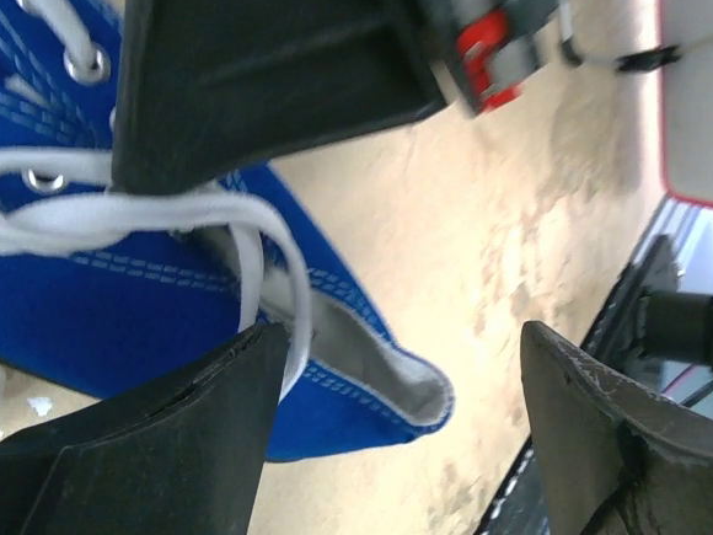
- Determine the left-right offset of the blue sneaker from the fingertips. Round it.
- Something like 8 centimeters left.
